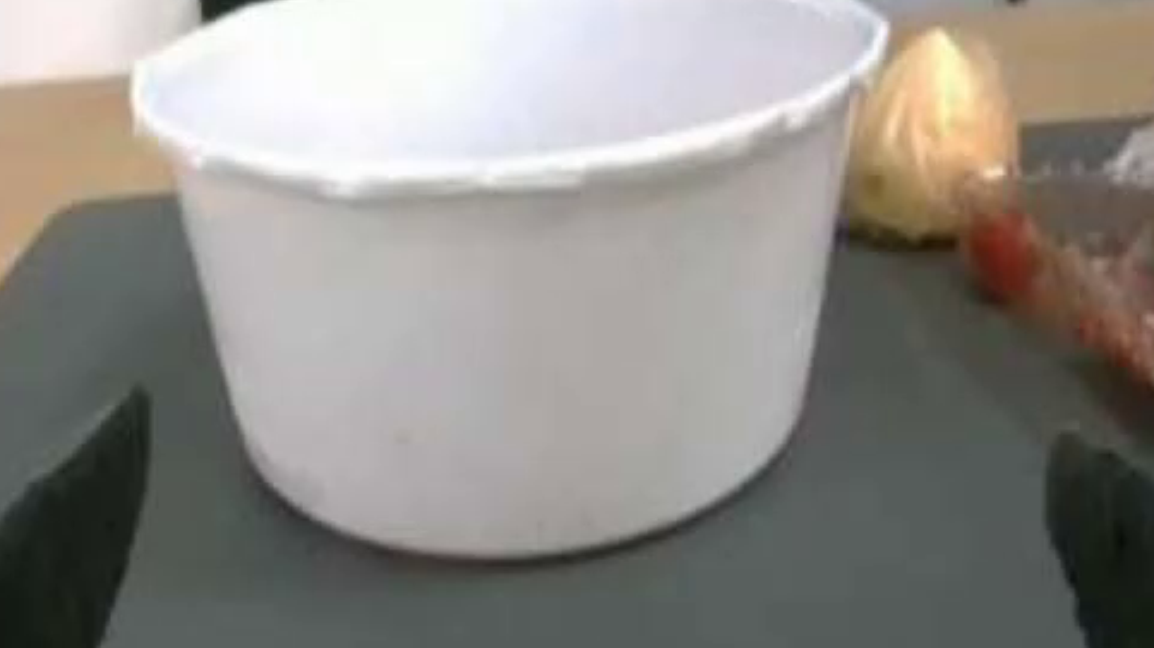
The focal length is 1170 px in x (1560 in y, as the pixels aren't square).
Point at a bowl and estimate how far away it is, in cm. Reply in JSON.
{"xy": [519, 250], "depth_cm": 29.4}
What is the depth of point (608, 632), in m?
0.31
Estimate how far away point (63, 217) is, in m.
0.60
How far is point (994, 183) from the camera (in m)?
0.46
